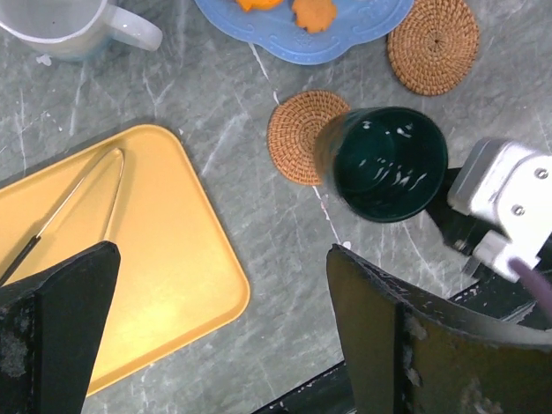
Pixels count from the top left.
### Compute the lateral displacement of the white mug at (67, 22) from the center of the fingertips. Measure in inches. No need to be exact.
Probably 6 in to the left.

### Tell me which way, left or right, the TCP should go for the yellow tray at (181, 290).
Left.

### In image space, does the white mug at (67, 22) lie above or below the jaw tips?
In the picture, the white mug at (67, 22) is above the jaw tips.

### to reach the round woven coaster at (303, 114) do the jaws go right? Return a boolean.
true

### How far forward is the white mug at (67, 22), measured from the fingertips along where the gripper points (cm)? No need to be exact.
Roughly 26 cm.

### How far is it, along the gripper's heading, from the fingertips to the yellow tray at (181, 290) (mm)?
101 mm ahead.

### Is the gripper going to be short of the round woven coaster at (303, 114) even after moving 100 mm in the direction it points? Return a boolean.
true

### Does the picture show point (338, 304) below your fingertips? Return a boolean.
True.

